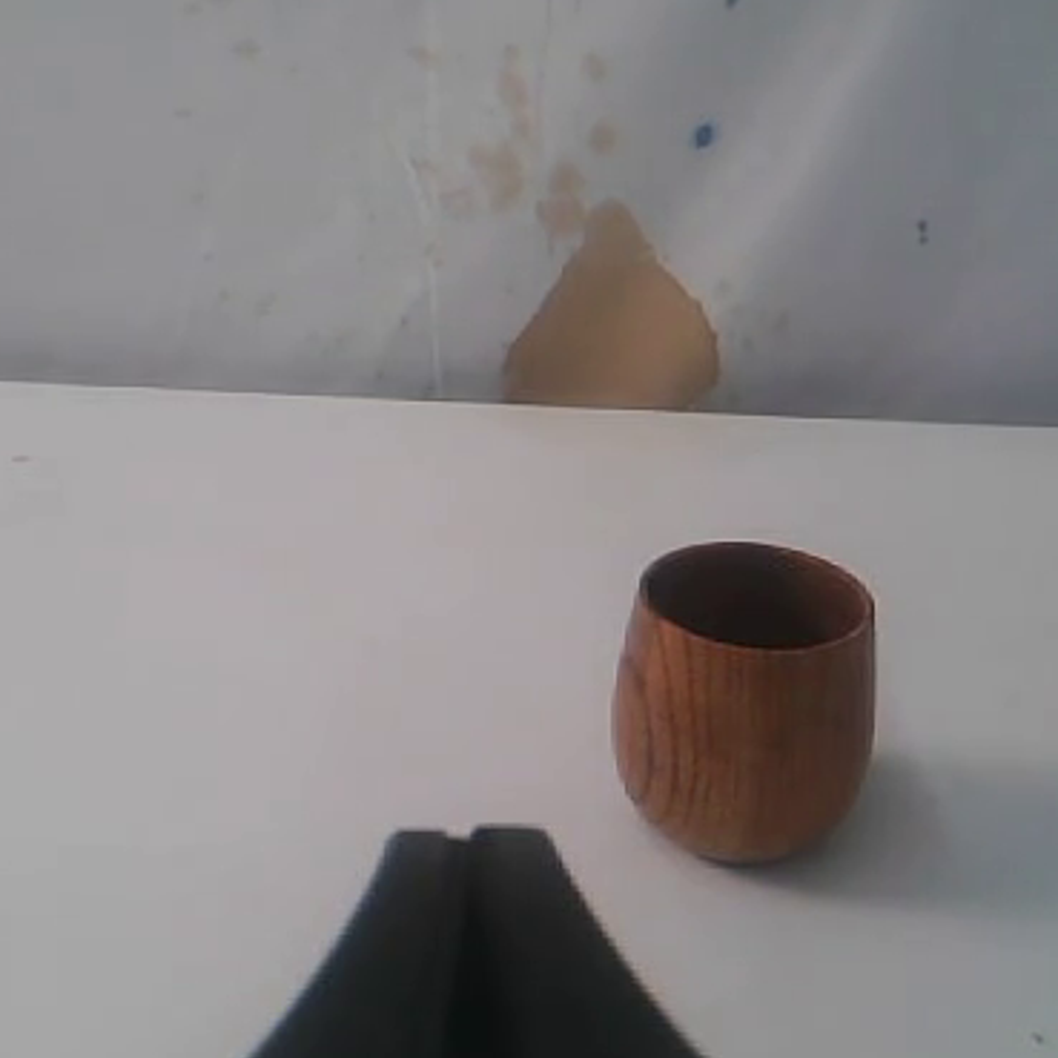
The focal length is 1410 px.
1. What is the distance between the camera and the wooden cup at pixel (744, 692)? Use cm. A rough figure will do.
about 38 cm
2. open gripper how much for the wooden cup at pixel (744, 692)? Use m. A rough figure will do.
about 0.07 m
